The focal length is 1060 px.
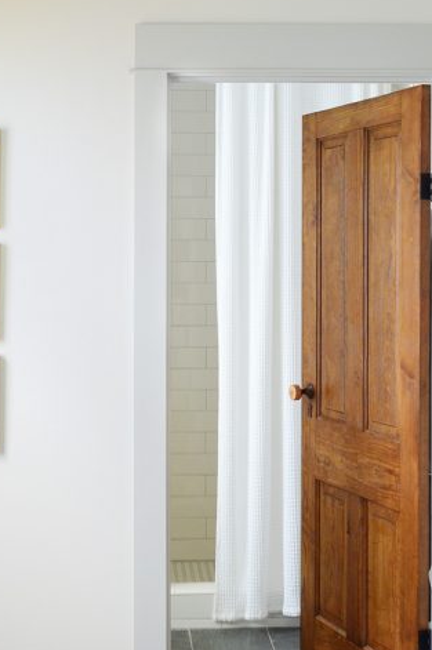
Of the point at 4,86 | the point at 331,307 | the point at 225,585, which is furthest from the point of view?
the point at 225,585

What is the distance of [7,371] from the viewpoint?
307cm

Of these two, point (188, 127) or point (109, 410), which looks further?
point (188, 127)

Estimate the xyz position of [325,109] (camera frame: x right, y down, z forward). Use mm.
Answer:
(405, -804, 4012)

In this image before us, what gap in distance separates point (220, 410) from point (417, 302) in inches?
51.8

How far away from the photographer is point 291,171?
14.3ft

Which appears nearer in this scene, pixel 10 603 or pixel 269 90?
pixel 10 603

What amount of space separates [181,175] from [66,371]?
206 cm

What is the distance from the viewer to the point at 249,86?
14.1 ft

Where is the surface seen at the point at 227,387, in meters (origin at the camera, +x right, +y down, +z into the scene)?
(0.04, 0.25, 4.35)

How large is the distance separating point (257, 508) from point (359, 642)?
86 cm

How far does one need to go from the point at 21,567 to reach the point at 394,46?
6.13 feet

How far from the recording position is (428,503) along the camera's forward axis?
330 centimetres

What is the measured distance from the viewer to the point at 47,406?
3075 millimetres

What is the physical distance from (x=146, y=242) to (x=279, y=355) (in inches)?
58.1

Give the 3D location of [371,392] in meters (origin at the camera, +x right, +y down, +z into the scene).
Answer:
(0.51, 0.22, 3.52)

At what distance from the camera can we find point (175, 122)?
4935mm

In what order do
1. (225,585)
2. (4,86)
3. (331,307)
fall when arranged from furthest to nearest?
1. (225,585)
2. (331,307)
3. (4,86)

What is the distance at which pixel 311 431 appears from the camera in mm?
3888

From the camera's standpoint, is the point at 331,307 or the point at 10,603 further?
the point at 331,307

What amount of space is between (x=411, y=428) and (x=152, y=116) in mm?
1232

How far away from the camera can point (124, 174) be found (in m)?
3.07

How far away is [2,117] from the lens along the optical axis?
9.97 feet
